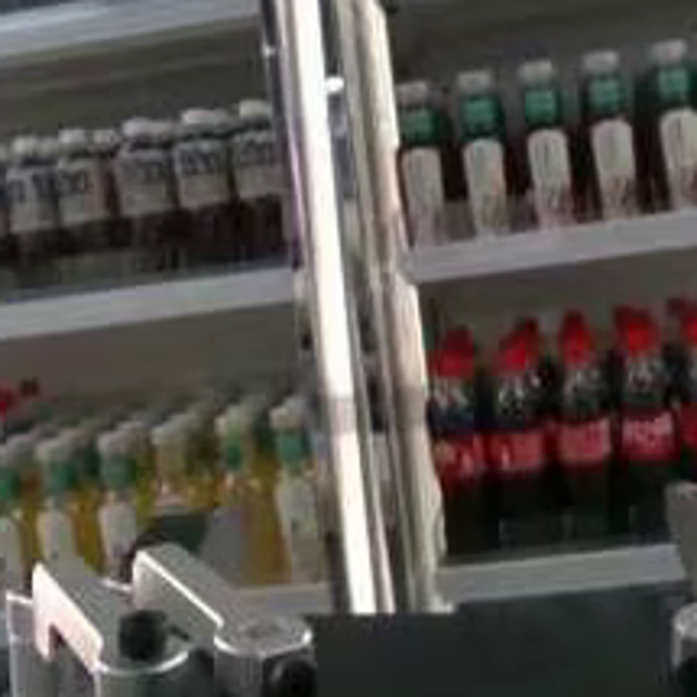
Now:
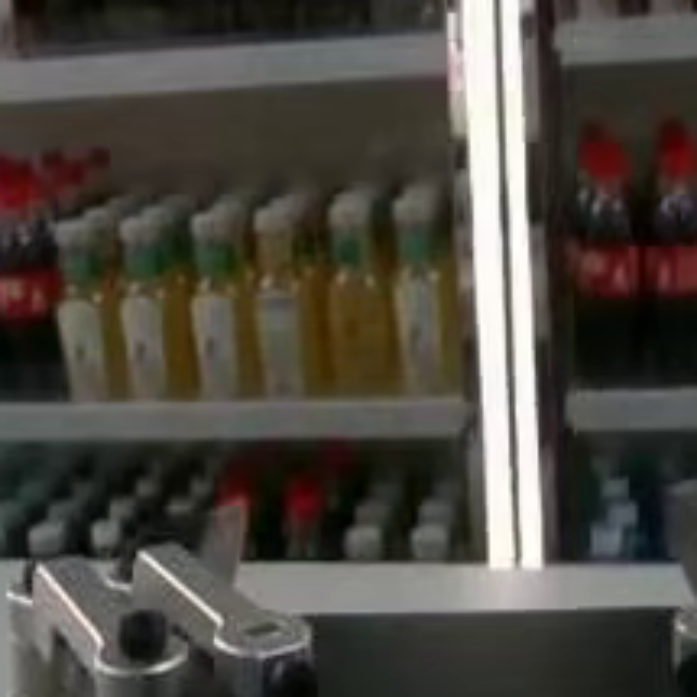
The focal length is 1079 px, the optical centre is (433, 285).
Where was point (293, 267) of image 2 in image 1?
[189, 474]
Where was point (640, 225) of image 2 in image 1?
[482, 415]
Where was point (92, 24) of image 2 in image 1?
[10, 277]
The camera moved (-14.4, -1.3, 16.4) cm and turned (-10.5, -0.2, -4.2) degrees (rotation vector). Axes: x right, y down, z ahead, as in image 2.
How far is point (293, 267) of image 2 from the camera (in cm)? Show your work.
Match in image 1: (189, 474)
Lens distortion: small
With the camera's turn undone = (189, 474) rotated by (10.5, 0.2, 4.2) degrees = (190, 257)
Disparity in x = 190 - 293 = -103 px
Pixels from centre = 190 - 433 = -243 px
Depth = (focal length * move right - pixels from centre * move ahead) / disparity = (1079 * (-14.4) - (-243) * 16.4) / (-103) = (-15537.6 - (-3985.2)) / (-103) = -11552.4 / (-103) = 112.2 cm
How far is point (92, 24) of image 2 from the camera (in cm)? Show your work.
Match in image 1: (10, 277)
Lens distortion: small
With the camera's turn undone = (10, 277) rotated by (10.5, 0.2, 4.2) degrees = (15, 45)
Disparity in x = 15 - 92 = -77 px
Pixels from centre = 15 - 433 = -418 px
Depth = (focal length * move right - pixels from centre * move ahead) / disparity = (1079 * (-14.4) - (-418) * 16.4) / (-77) = (-15537.6 - (-6855.2)) / (-77) = -8682.4 / (-77) = 112.8 cm
